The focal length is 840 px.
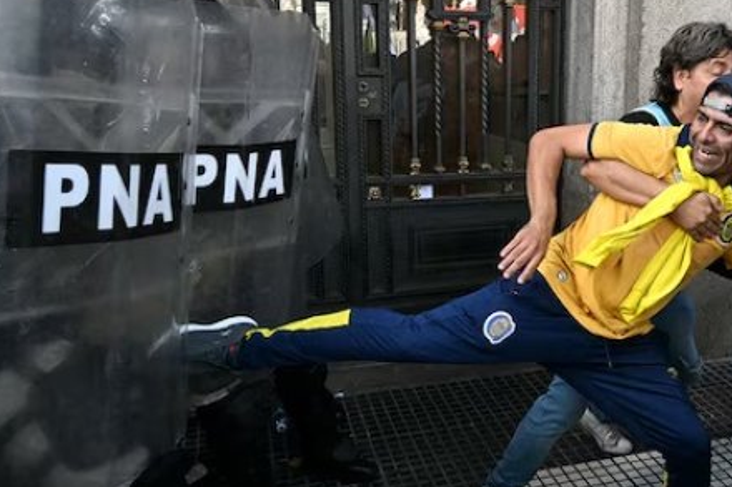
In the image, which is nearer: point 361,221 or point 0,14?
point 0,14

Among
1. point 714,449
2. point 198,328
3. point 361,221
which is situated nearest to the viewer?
point 198,328

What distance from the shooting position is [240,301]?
254 centimetres

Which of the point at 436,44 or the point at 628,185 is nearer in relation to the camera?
the point at 628,185

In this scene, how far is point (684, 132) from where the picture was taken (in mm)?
2480

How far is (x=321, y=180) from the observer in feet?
10.4

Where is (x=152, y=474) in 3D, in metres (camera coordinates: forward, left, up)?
(2.01, 0.51, -0.55)

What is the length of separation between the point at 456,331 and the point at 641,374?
1.94 ft

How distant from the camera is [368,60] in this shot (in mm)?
4494

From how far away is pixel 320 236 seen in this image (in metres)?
3.16

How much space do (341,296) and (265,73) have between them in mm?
2308

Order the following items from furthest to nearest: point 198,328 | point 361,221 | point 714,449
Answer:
point 361,221
point 714,449
point 198,328

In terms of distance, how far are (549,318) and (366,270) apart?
2157 millimetres

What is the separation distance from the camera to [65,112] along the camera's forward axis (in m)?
1.65

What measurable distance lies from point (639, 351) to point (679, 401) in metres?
0.20

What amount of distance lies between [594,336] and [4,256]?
1.67 metres

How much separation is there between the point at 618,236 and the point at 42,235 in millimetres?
1493

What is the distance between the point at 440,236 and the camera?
471 centimetres

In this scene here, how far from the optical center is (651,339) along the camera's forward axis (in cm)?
268

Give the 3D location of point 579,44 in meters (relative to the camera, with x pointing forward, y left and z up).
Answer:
(4.73, -1.20, 1.10)

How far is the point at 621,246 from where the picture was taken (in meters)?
2.36

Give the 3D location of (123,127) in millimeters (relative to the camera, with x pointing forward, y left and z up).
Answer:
(1763, 485, 231)
